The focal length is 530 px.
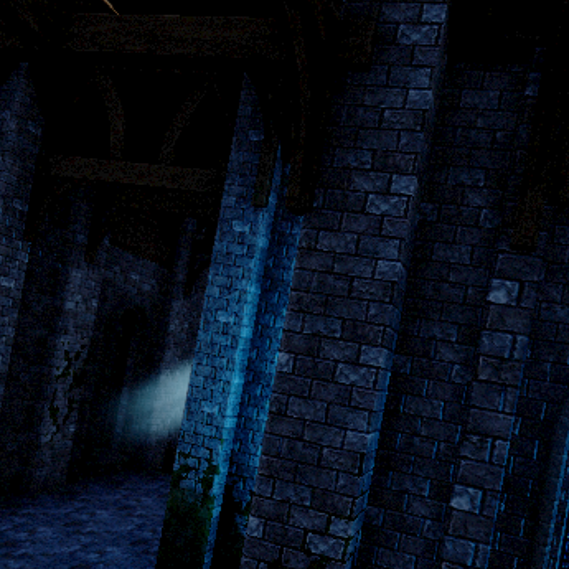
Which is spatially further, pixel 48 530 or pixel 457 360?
pixel 48 530

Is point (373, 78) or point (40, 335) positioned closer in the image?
point (373, 78)

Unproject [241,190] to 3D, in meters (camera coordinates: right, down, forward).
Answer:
(-0.63, -1.46, 9.17)

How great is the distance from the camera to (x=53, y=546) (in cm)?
924

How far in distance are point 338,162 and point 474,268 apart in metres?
1.59

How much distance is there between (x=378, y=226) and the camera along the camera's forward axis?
4812 millimetres

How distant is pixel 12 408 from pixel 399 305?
986 cm

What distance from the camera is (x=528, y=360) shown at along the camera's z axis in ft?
14.9

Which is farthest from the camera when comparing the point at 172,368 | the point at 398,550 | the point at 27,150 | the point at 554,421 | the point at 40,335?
the point at 172,368

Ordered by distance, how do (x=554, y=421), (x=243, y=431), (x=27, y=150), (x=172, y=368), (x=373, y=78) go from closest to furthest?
(x=554, y=421) → (x=373, y=78) → (x=243, y=431) → (x=27, y=150) → (x=172, y=368)

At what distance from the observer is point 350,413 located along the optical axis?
179 inches

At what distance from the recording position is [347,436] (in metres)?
4.52

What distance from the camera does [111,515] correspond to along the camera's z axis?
1124cm

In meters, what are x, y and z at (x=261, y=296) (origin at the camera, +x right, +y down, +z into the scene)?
(-0.35, 0.23, 8.99)

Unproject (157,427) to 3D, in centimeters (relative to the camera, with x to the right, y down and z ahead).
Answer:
(-370, 428, 1586)

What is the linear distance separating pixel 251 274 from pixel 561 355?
535 centimetres

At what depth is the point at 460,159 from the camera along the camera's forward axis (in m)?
5.17

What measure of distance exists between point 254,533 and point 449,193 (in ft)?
12.2

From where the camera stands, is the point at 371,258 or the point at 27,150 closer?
the point at 371,258

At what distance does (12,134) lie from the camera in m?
11.2

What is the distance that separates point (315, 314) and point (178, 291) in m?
11.9

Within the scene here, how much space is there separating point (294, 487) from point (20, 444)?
9.46 m

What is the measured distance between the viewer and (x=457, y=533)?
438 centimetres
